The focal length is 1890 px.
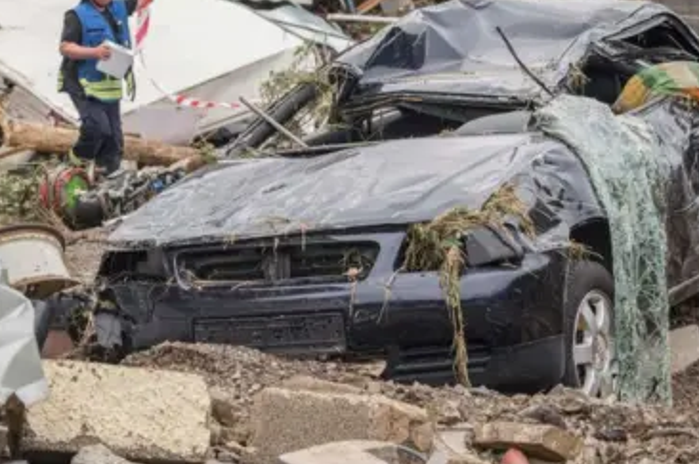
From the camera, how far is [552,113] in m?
7.84

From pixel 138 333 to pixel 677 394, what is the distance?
7.46 ft

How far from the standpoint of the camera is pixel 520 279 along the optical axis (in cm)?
668

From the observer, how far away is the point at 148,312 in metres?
7.09

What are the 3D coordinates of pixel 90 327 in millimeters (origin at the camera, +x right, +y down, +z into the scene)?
(-1026, 379, 7478)

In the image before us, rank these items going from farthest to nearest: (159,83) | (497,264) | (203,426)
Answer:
(159,83), (497,264), (203,426)

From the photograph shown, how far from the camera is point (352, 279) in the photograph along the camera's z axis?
6748mm

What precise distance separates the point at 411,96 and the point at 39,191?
439 cm

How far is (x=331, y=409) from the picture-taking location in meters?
5.60

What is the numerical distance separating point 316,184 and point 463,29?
81.2 inches

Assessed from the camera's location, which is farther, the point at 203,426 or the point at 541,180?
the point at 541,180

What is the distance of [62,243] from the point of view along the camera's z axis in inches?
311

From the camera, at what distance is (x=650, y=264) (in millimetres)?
7694

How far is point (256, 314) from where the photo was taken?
6861 mm

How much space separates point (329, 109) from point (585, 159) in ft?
5.70

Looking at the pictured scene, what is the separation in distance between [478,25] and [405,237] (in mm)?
2620

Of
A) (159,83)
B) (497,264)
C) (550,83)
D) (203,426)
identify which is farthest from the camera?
(159,83)

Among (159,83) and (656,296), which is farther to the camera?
(159,83)

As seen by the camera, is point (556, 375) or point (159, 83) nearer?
point (556, 375)

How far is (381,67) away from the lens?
8949 millimetres

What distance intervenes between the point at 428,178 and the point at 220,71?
9455mm

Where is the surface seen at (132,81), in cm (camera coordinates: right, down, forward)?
(-153, -107, 1330)

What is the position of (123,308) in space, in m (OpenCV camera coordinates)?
(-0.86, 0.29, 7.17)
